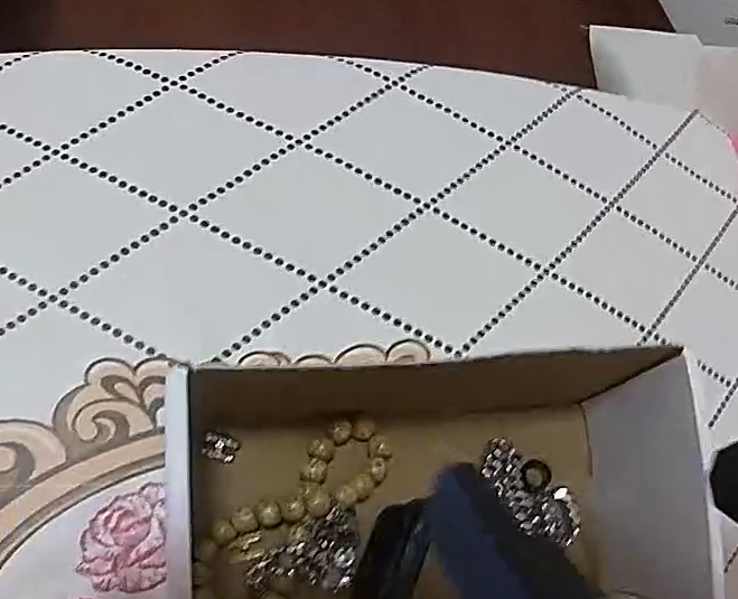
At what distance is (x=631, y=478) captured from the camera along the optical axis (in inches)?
9.89

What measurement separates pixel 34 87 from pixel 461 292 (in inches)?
8.22

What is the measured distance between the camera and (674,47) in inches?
30.01

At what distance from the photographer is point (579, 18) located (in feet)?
3.60

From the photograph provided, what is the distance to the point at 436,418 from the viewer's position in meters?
0.26

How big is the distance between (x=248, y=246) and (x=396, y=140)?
90 millimetres

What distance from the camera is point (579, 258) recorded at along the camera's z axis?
31.5 cm

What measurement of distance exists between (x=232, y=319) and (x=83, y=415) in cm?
6.7

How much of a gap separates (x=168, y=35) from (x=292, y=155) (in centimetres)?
66.6

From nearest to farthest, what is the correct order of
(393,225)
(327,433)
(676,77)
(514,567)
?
1. (514,567)
2. (327,433)
3. (393,225)
4. (676,77)

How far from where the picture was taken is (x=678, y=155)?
0.37 meters

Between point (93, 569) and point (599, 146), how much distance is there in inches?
12.18

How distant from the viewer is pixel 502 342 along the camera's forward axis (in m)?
0.29

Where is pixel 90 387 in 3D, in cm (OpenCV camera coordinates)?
(-10.0, 3.3, 23.3)

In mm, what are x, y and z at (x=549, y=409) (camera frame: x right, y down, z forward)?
(77, 45, 279)

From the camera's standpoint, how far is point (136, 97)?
28.2cm

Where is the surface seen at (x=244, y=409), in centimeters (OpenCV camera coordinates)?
(-4.0, 3.6, 22.2)

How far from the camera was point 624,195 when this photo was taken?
0.34m

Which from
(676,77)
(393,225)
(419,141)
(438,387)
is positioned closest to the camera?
(438,387)

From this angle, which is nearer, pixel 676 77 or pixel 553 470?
pixel 553 470

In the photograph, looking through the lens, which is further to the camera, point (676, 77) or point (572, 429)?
point (676, 77)

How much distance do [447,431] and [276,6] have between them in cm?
81.4

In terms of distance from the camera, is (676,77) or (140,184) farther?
(676,77)
